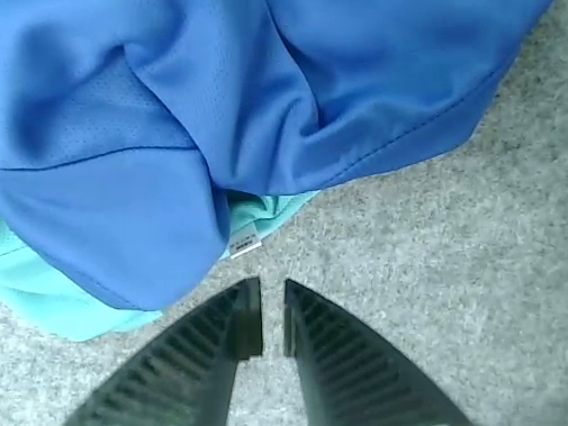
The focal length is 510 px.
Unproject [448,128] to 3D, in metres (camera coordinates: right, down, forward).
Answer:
(0.060, -0.031, 0.183)

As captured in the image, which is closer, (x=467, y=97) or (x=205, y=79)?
(x=205, y=79)

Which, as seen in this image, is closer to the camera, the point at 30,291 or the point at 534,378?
the point at 30,291

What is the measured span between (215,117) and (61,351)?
0.16m

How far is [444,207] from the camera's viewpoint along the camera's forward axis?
8.25 inches

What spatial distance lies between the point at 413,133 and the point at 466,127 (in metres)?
0.02

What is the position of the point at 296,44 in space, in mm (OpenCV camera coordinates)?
(4, -59, 176)

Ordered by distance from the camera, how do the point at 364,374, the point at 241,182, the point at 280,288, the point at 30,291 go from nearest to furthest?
the point at 364,374
the point at 241,182
the point at 30,291
the point at 280,288

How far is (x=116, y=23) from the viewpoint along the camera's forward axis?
0.13m

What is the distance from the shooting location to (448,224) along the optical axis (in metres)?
0.21

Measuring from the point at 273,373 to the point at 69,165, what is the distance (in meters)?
0.14

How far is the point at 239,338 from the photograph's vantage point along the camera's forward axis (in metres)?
0.12

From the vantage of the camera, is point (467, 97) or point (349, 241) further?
point (349, 241)

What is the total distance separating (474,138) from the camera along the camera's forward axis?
0.661 feet

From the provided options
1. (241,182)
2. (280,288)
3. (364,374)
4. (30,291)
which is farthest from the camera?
(280,288)

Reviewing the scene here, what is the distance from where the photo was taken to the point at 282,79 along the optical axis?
17.0 cm

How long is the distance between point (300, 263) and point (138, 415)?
14.0cm

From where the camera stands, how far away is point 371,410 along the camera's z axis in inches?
3.44

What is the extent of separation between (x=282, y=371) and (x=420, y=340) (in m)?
0.06

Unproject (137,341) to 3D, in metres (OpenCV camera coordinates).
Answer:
(-0.068, 0.060, 0.239)

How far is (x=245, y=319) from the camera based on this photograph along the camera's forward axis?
0.12 metres

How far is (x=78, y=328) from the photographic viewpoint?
215 mm

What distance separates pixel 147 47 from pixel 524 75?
0.14m
